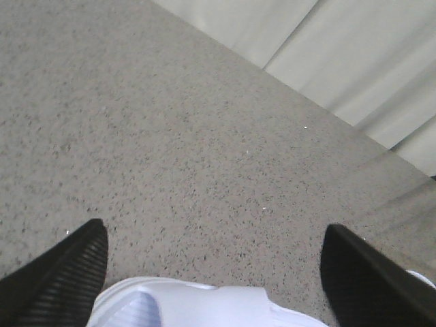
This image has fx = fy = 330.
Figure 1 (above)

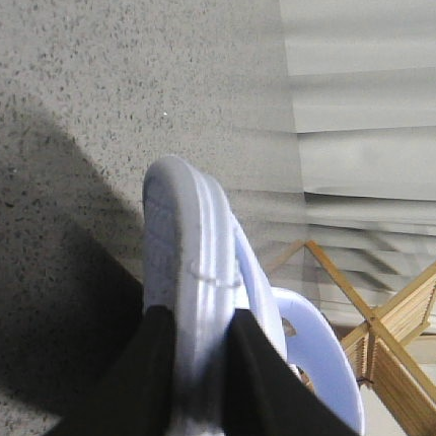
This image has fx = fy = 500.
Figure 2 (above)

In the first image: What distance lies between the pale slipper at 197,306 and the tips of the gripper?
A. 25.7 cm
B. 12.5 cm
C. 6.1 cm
B. 12.5 cm
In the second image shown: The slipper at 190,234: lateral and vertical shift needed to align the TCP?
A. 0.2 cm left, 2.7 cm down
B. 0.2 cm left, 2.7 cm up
B. 0.2 cm left, 2.7 cm up
